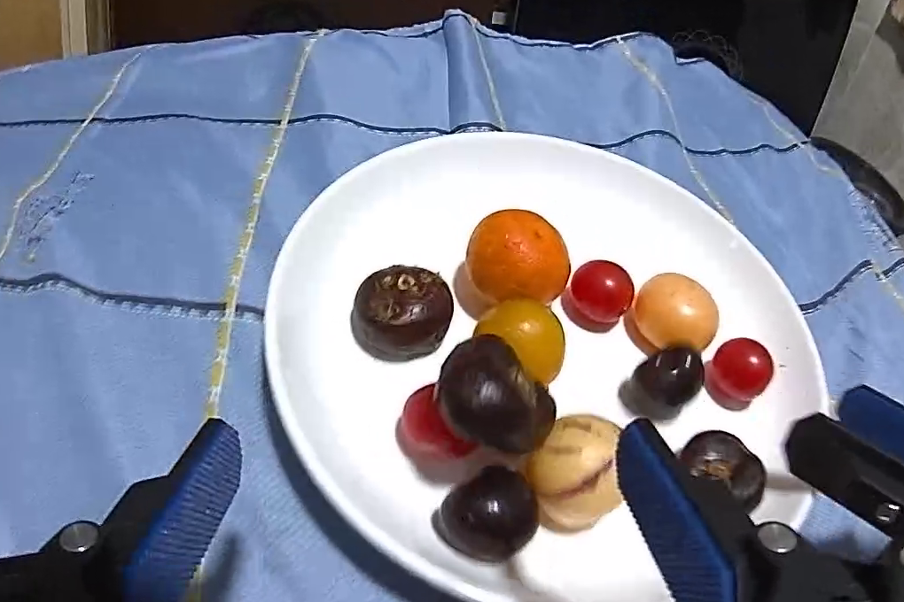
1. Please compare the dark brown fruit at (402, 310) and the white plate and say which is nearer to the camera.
the dark brown fruit
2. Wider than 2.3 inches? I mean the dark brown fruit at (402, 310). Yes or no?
no
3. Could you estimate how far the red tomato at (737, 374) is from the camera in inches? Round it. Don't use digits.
eight inches
